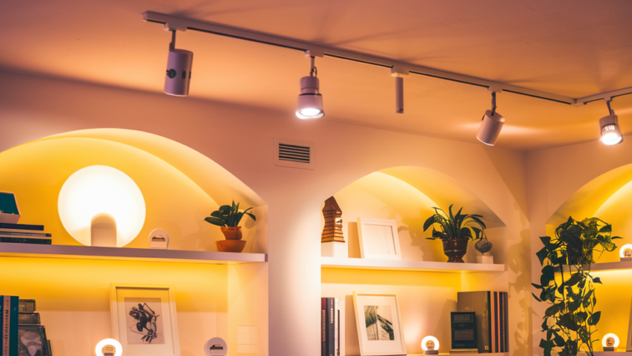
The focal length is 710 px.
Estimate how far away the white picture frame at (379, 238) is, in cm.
465.0
